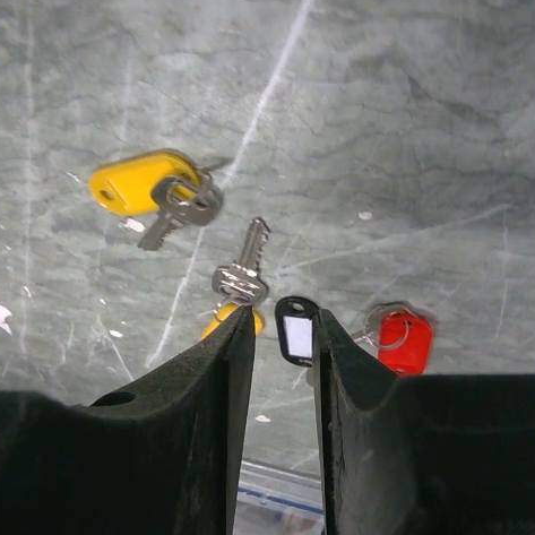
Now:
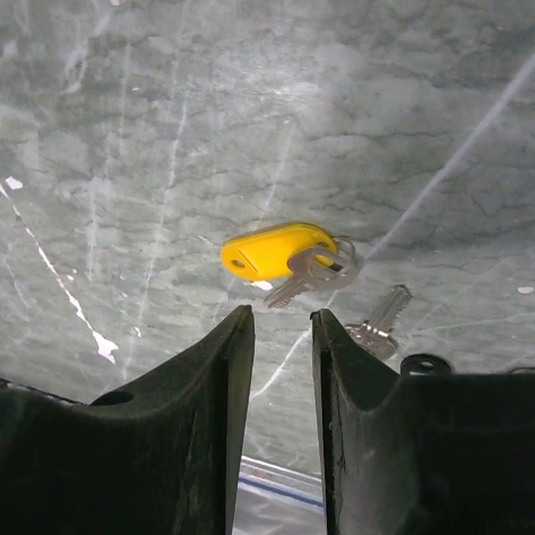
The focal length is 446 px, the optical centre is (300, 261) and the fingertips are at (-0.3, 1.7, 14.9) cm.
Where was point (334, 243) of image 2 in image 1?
[197, 176]
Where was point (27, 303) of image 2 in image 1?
out of view
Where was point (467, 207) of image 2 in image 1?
[297, 126]
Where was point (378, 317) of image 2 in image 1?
[244, 255]
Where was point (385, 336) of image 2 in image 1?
[253, 276]
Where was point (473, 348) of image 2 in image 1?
[335, 286]
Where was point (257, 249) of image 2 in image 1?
[123, 179]
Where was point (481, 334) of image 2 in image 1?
[338, 268]
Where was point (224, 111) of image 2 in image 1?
[66, 29]
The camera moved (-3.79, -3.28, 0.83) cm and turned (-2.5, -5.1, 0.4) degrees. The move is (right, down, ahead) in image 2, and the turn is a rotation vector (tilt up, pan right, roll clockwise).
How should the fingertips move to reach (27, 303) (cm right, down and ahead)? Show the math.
Match in image 1: out of view, so can't triangulate
Depth by eye ≈ 26.7 cm
Right of the camera ≈ -16.5 cm
Down from the camera ≈ 2.6 cm
From the fingertips = (right, down, depth) − fingertips = (-16.5, 2.6, 26.7) − (-0.3, 1.7, 14.9) = (-16.2, 0.9, 11.8) cm
Between the fingers? no
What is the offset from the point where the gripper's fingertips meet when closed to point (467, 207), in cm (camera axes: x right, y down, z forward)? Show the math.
Match in image 1: (297, 126)
Lens distortion: small
With the camera's turn undone = (297, 126) rotated by (2.5, 5.1, -0.4) degrees = (336, 104)
Parallax in x = 336 − 467 = -131 px
Pixels from centre = 336 − 300 = 36 px
Depth = (focal length × move right − pixels from centre × move ahead) / parallax = (446 × (-3.79) − 36 × 0.83) / (-131) = (-1690.34 − 29.88) / (-131) = -1720.22 / (-131) = 13.1 cm
Right of the camera = (x − centre x) × depth / focal length = (467 − 300) × 13.1 / 446 = 4.9 cm
Down from the camera = (y − centre y) × depth / focal length = (207 − 261) × 13.1 / 446 = -1.6 cm
From the fingertips = (right, down, depth) − fingertips = (4.9, -1.6, 13.1) − (-0.3, 1.7, 14.9) = (5.2, -3.3, -1.8) cm
Between the fingers? no
